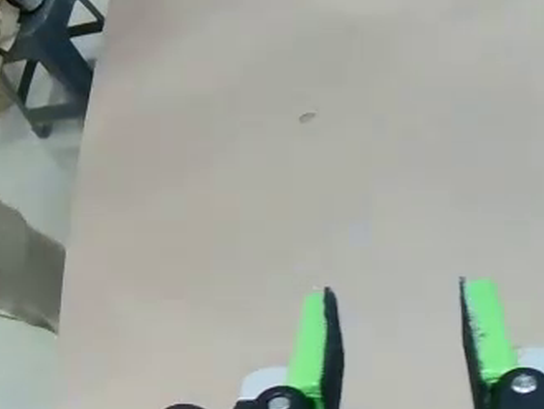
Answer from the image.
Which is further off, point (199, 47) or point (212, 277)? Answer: point (199, 47)
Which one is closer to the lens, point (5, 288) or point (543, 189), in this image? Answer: point (543, 189)
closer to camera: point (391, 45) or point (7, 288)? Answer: point (391, 45)
